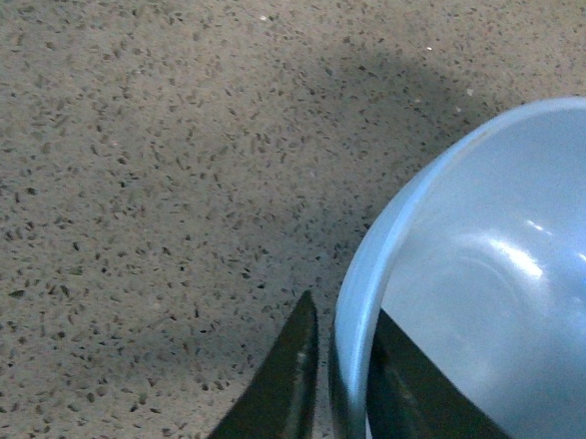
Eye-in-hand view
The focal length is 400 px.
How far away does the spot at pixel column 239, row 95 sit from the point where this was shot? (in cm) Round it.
Approx. 13 cm

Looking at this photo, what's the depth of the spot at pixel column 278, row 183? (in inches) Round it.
Approx. 5 in

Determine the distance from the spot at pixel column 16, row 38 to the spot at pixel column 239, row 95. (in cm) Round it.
Approx. 7 cm

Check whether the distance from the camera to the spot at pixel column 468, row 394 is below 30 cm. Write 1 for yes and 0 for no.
1

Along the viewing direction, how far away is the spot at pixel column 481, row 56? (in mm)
Approx. 167 mm

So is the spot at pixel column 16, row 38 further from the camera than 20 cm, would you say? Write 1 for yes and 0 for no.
0

